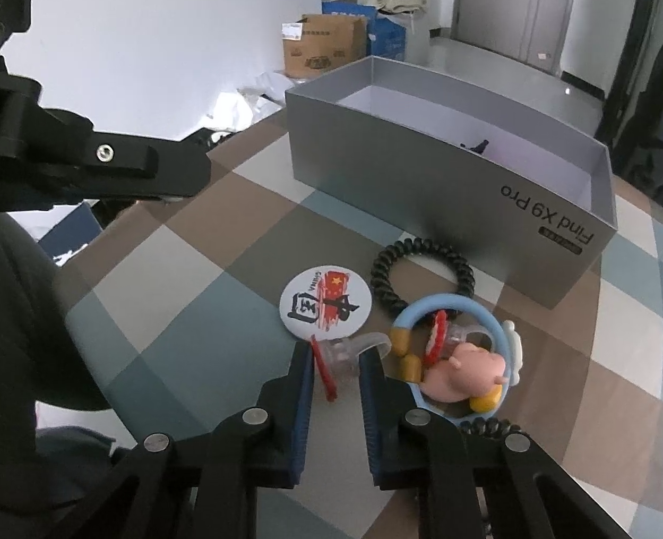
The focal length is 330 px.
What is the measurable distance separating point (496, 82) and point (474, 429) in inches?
72.87

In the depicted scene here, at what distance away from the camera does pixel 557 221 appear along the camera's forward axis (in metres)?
0.114

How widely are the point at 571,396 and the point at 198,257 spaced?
20.6 centimetres

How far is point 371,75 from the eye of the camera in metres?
0.217

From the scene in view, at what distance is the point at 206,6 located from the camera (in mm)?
693

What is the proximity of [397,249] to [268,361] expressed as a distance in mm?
84

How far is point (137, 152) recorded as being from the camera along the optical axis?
3.07 inches

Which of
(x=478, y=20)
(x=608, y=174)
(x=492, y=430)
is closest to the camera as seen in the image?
(x=492, y=430)

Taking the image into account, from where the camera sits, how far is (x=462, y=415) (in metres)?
0.115

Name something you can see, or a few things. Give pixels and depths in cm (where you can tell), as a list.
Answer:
- pink cartoon charm [462, 361]: 11.1 cm
- open grey box [435, 176]: 14.2 cm
- black spiral hair tie [421, 279]
- red strip [344, 358]: 12.2 cm
- round white badge [325, 302]: 14.6 cm

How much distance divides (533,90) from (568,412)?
1939 millimetres

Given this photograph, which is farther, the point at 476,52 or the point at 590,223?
the point at 476,52

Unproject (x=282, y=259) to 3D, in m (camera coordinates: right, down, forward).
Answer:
(-0.025, -0.005, 0.170)

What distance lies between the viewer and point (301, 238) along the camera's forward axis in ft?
0.585

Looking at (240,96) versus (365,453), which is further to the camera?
(240,96)

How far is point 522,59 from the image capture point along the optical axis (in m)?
1.677

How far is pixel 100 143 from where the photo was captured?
0.224 ft

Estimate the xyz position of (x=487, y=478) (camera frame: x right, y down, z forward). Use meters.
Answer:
(0.037, 0.051, 0.061)
